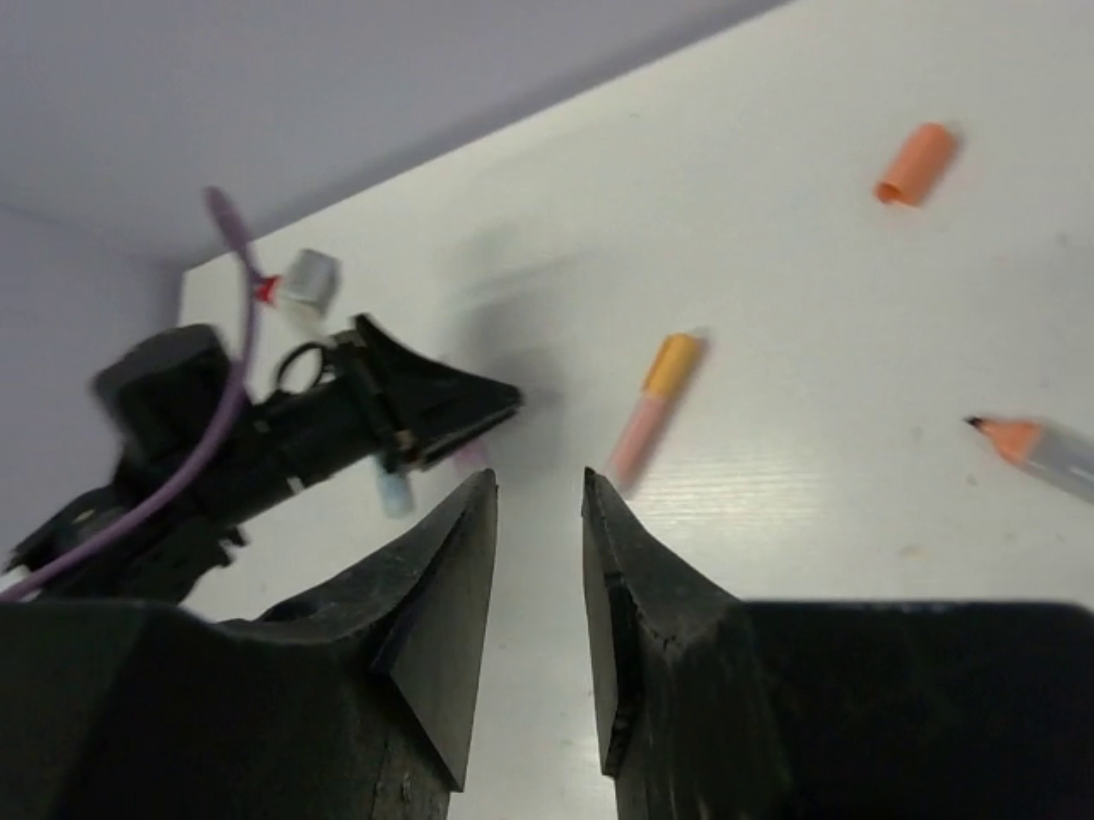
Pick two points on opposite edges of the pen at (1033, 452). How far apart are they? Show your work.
Real span ≈ 2.6 cm
Edges: (1024, 470), (1048, 423)
Span in pixels = √((1048 − 1024)² + (470 − 423)²) = 53 px
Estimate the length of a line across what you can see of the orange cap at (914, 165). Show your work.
Real span ≈ 2.5 cm
Edges: (898, 154), (935, 180)
Span in pixels = √((935 − 898)² + (180 − 154)²) = 45 px
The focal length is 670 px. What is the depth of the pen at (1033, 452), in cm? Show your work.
Depth = focal length × real span / span in pixels = 670 × 2.6 / 53 = 32.9 cm
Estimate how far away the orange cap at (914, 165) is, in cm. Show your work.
Depth = focal length × real span / span in pixels = 670 × 2.5 / 45 = 37.2 cm
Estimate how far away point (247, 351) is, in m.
0.386
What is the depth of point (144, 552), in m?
0.356
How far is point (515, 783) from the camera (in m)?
0.465
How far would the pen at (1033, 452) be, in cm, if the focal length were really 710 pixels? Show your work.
Depth = focal length × real span / span in pixels = 710 × 2.6 / 53 = 34.8 cm
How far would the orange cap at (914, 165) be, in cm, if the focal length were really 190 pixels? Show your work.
Depth = focal length × real span / span in pixels = 190 × 2.5 / 45 = 10.6 cm
